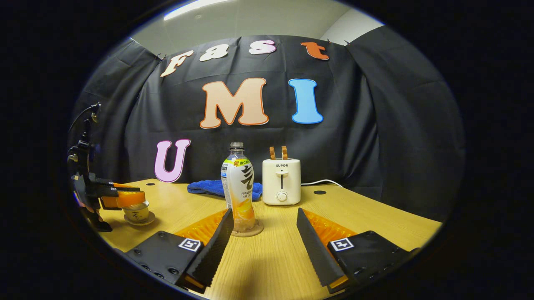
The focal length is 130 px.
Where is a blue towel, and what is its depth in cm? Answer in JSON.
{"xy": [206, 186], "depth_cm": 45.5}
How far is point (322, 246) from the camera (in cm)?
6.0
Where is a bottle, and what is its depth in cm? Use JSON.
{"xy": [236, 169], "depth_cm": 22.0}
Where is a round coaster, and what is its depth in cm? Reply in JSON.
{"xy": [256, 229], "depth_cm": 23.9}
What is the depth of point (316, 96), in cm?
61.3
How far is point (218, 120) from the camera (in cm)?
63.7
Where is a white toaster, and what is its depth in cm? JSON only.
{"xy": [280, 170], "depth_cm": 38.7}
